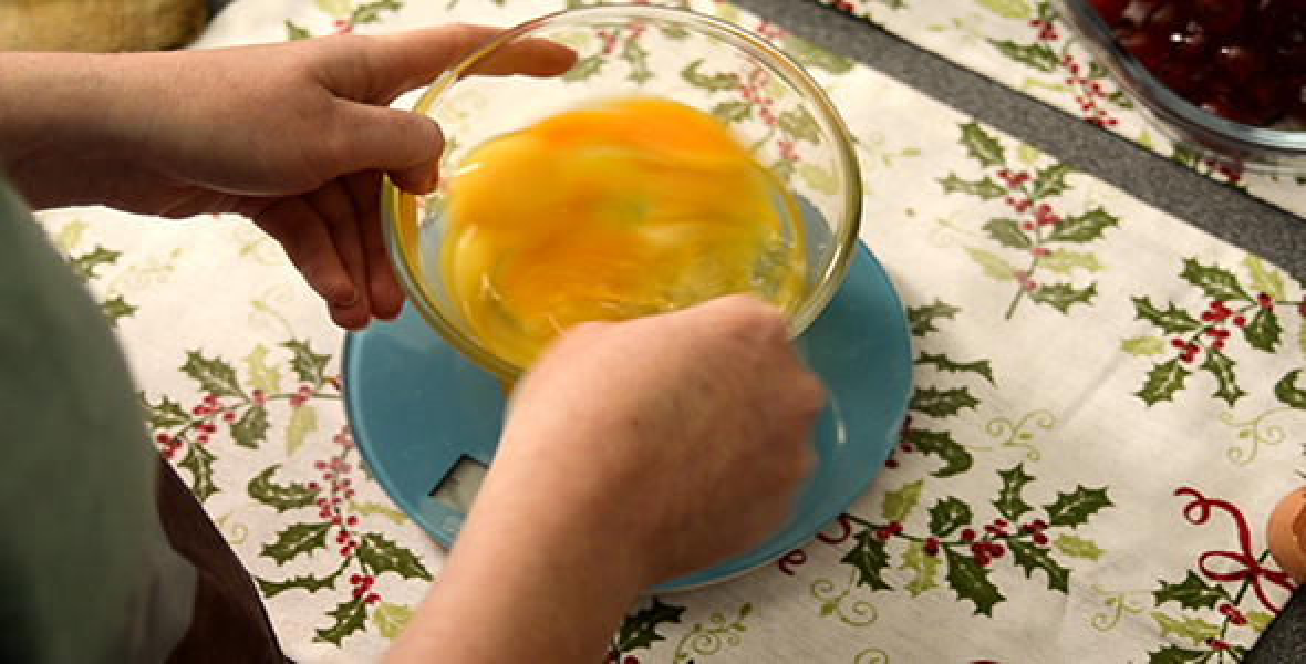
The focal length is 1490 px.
Seen from the camera, the scale platform lies at a depth of 53.9 cm.
Physically, the scale platform is about 20.0 cm in length.
